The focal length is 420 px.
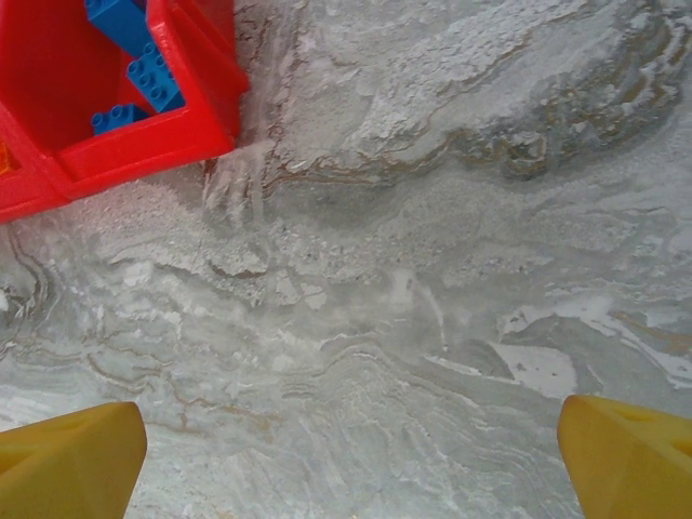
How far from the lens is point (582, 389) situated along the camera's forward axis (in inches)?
6.66

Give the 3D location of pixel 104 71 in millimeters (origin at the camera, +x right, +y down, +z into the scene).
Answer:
(-173, -134, 298)

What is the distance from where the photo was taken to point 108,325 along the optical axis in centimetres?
26.6

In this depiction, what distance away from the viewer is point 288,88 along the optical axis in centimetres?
25.5

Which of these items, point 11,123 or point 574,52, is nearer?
point 574,52

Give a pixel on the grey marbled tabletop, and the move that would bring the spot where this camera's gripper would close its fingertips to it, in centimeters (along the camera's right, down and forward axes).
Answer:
[433, 271], offset (4.0, -3.0, 10.7)

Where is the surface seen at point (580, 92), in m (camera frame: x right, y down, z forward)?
(0.108, -0.078, 0.194)

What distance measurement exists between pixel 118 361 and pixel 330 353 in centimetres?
14.1

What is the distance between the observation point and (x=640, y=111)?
18.3 centimetres

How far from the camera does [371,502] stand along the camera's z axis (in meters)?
0.19

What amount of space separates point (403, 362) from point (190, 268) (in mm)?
139

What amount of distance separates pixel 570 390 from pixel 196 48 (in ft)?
0.78

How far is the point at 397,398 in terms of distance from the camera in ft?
0.64

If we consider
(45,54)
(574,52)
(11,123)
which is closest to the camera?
(574,52)

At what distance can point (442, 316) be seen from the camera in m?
0.20

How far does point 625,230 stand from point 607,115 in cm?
5.4

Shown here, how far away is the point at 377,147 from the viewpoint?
0.23 m

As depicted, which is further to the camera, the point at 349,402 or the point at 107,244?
the point at 107,244
